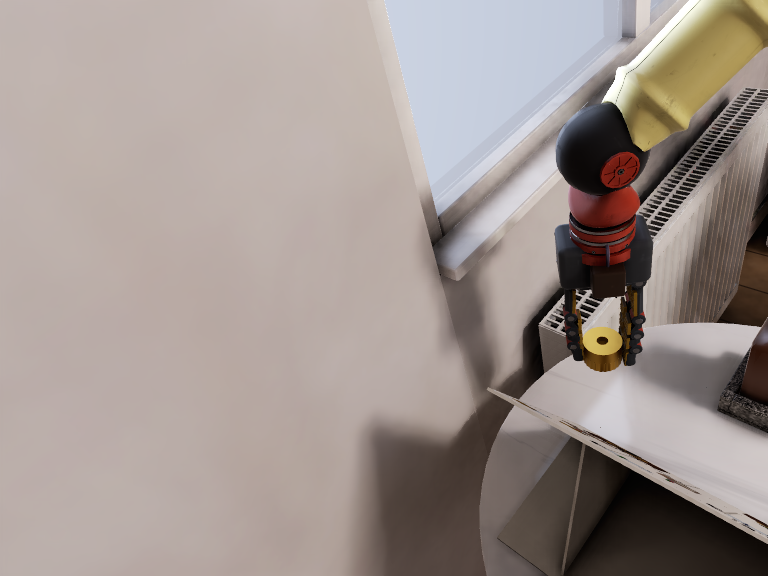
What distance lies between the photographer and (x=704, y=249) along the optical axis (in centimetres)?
122.1

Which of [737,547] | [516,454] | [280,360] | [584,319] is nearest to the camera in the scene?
[280,360]

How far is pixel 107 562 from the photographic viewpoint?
1.720 feet

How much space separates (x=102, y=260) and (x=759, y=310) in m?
1.831

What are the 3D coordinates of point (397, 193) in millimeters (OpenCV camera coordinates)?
(15, -104, 632)

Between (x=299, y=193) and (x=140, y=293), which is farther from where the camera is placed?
(x=299, y=193)

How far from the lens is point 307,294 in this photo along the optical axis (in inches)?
23.15

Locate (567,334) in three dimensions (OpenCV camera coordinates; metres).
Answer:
(0.222, 0.056, 0.696)

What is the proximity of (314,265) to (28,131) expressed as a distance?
0.276m

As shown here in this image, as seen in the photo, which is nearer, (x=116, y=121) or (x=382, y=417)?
(x=116, y=121)

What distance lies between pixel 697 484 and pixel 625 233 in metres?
0.352

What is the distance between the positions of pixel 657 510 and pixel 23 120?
2.428 ft

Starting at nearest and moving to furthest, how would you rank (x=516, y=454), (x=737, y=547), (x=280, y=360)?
(x=280, y=360) → (x=737, y=547) → (x=516, y=454)

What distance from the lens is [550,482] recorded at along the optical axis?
2.438ft

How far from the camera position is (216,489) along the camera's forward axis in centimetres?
59.0

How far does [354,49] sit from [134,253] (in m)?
0.266

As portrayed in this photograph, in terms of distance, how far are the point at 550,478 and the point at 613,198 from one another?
39.8cm

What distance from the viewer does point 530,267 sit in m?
0.909

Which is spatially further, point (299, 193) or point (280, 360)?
point (280, 360)

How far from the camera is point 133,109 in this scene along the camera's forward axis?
16.07 inches

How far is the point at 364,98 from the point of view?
0.554 meters

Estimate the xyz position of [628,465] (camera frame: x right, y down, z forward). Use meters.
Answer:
(0.199, 0.144, 0.467)

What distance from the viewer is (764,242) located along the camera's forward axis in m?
1.877
